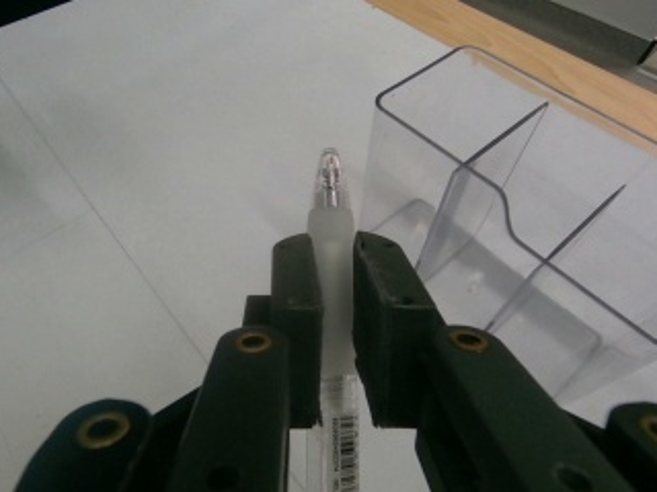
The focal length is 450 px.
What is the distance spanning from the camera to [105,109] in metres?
0.313

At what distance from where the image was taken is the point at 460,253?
0.185 m

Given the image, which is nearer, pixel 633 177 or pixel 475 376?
pixel 475 376

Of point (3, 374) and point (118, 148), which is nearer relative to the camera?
point (3, 374)

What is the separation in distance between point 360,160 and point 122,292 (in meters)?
0.167

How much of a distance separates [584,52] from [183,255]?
5.342 feet

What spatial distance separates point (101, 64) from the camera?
1.122 feet

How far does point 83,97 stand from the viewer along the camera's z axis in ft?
1.047

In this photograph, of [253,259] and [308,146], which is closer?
[253,259]

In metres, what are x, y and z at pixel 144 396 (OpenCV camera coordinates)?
(-0.087, 0.072, 0.204)

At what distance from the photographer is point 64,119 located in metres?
0.306

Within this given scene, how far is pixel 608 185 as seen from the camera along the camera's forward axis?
187mm

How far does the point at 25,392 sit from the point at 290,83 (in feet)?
0.868

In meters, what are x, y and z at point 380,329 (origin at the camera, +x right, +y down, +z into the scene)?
(0.009, 0.014, 0.076)

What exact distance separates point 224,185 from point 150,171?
0.052m

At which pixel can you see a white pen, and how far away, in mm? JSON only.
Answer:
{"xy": [329, 220], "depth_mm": 94}

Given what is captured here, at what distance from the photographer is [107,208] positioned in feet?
0.869

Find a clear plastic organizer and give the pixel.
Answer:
(532, 232)

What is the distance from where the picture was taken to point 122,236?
10.00 inches
